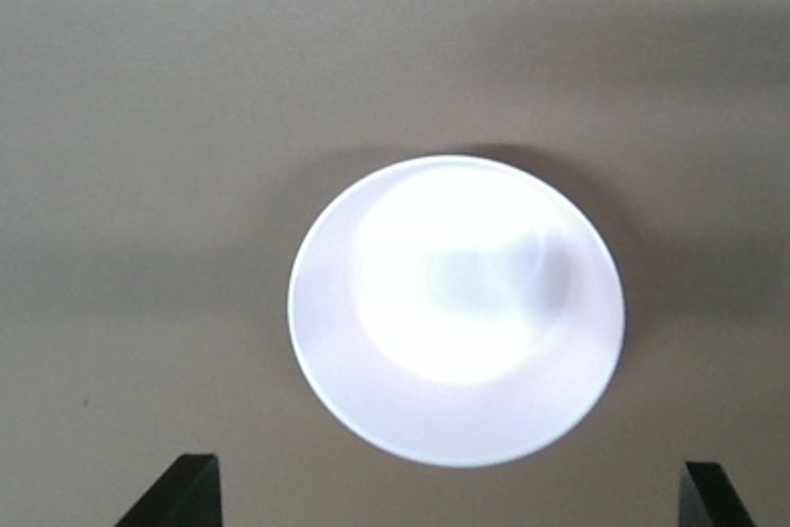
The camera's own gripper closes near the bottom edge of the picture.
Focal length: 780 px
[request] How much space is there between your fingertips and the white bowl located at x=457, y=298? Tell me briefly.
[reply] 15.6 centimetres, roughly.
